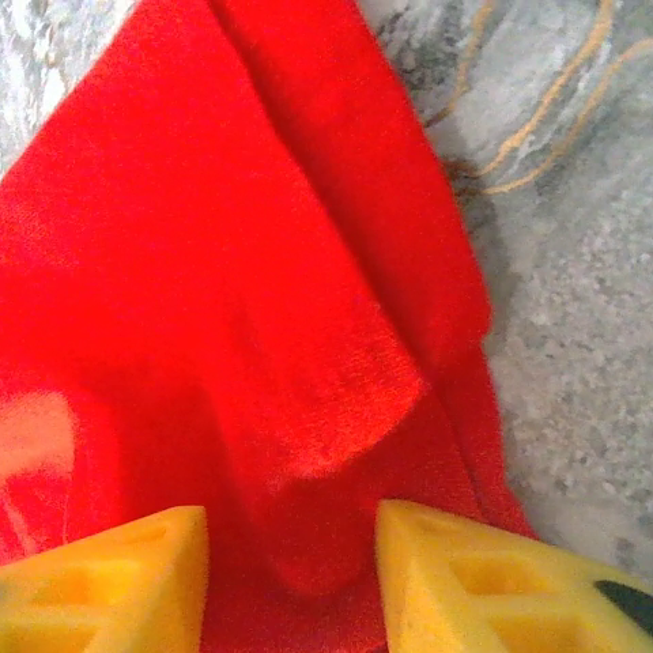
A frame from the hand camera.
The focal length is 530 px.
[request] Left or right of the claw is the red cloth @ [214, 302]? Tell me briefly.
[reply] Left.
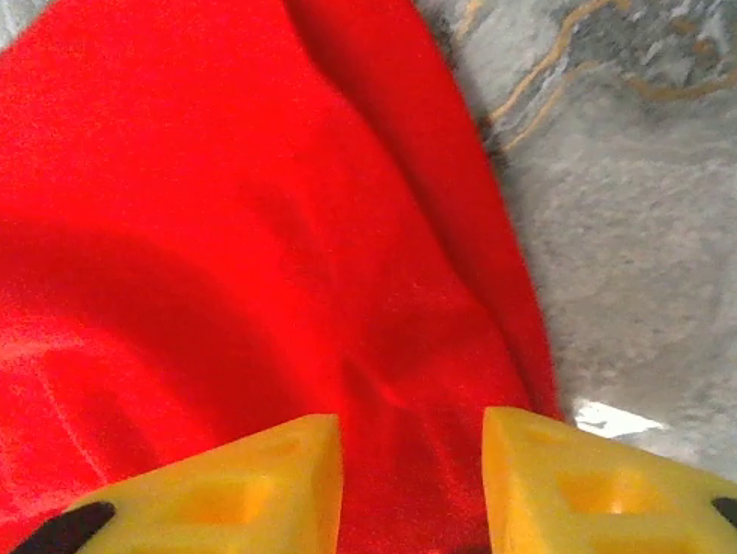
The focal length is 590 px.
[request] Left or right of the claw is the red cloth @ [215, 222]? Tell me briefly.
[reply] Left.
